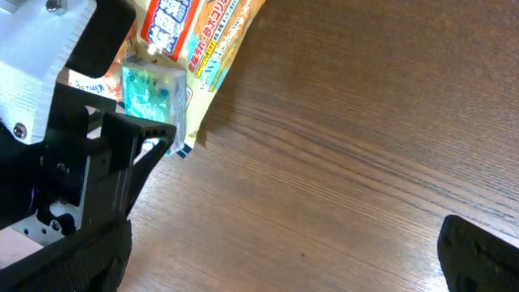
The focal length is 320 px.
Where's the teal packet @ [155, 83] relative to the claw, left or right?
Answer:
left
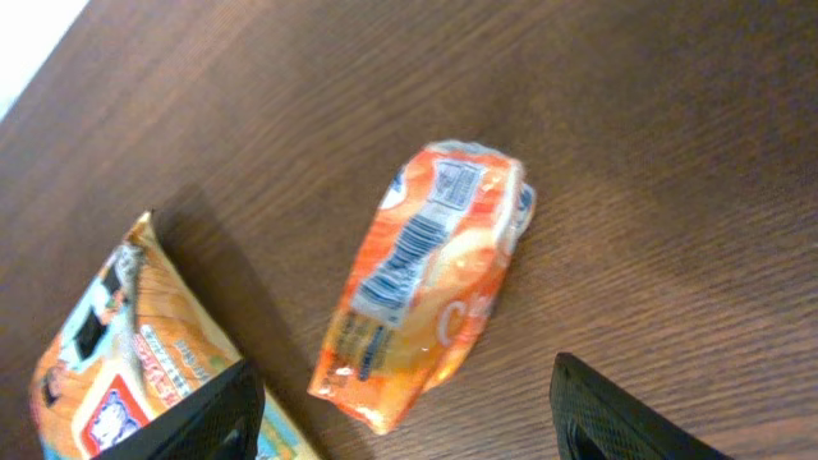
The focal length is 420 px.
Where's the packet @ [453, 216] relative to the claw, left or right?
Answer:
right
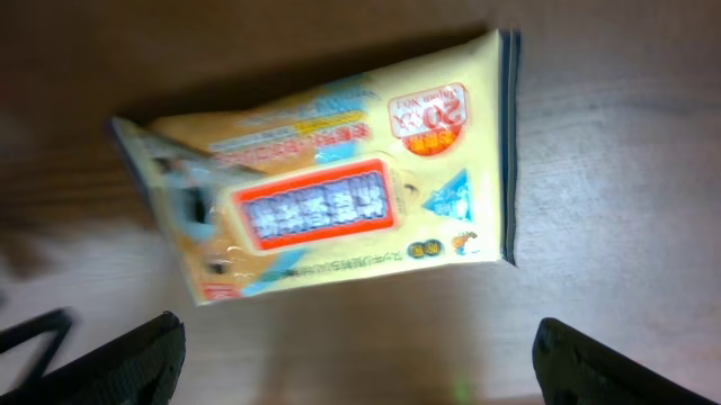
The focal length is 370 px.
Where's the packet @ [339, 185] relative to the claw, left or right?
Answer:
left
